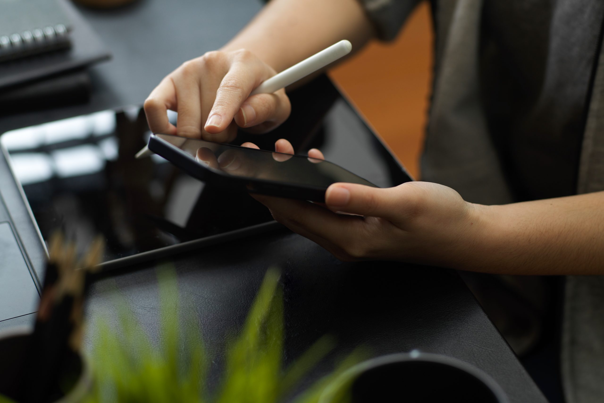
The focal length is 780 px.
<question>Give me the depth of the point at (7,314). (in cm) No need to be exact.</question>
<answer>About 45 cm</answer>
<question>Tell me the distance from the viewpoint to the point at (207,339). (in cm) No need to be exact.</question>
<answer>About 44 cm</answer>
<question>I need to know if the pen at pixel (293,74) is closer than 100 cm to the camera.</question>
<answer>Yep</answer>
<question>What is the Euclidean distance between the point at (7,314) and the pen at pixel (293,74) in cm? No need to be exact.</question>
<answer>About 24 cm</answer>
<question>Find the distance between the point at (224,251) and the camera. (in cm) No need to be exact.</question>
<answer>About 49 cm</answer>
